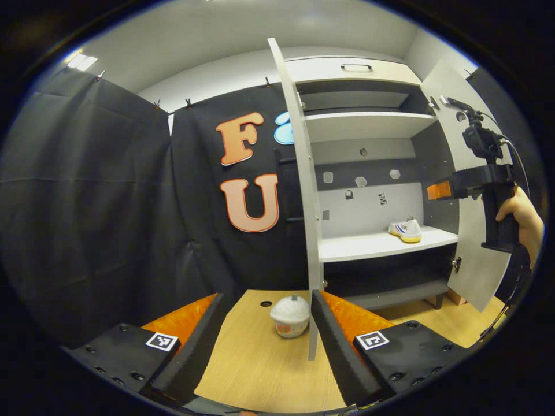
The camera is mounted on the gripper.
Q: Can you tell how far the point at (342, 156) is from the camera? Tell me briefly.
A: Looks like 0.708 m.
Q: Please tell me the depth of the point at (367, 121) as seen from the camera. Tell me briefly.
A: 0.509 m, roughly.
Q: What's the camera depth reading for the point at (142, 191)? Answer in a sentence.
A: The point at (142, 191) sits about 0.709 m away.
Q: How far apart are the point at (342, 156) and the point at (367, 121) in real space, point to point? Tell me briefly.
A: Estimated: 0.222 m.
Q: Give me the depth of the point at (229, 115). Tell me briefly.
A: Approximately 0.919 m.
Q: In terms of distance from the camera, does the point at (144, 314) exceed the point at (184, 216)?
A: No
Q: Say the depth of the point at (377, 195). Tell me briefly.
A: About 0.696 m from the camera.
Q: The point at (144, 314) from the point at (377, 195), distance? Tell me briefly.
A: ~1.173 m
